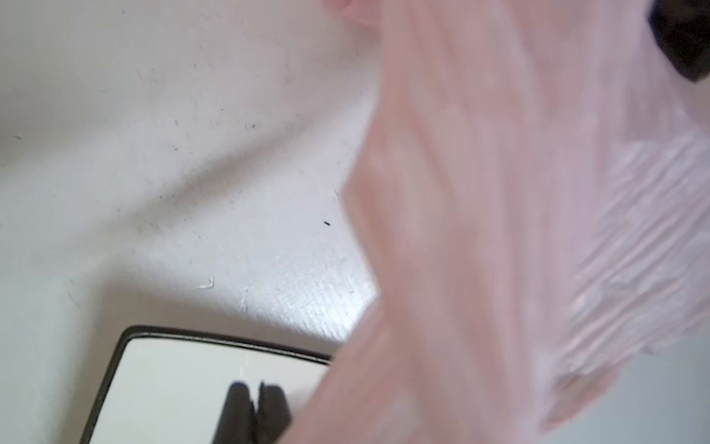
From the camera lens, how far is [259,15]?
0.599 feet

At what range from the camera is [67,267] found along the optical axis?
159 mm

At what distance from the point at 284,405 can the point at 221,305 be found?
11.4 cm

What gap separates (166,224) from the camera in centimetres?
17.6

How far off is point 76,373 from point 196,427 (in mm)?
55

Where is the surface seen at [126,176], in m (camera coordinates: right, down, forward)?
(-0.096, -0.017, 0.165)

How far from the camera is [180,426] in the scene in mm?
182

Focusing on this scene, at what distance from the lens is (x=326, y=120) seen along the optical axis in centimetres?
20.7

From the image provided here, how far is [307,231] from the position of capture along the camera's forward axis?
210mm

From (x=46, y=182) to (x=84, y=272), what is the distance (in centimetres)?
3.8

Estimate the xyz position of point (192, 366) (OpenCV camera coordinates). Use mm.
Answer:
(-67, 55, 174)

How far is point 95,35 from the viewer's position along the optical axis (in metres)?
0.151

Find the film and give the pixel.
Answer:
[478, 181]

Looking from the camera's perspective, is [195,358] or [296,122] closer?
[195,358]

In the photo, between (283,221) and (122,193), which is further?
(283,221)

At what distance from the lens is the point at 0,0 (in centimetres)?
13.2

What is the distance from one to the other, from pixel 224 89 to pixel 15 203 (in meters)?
0.096

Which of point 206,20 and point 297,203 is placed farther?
point 297,203
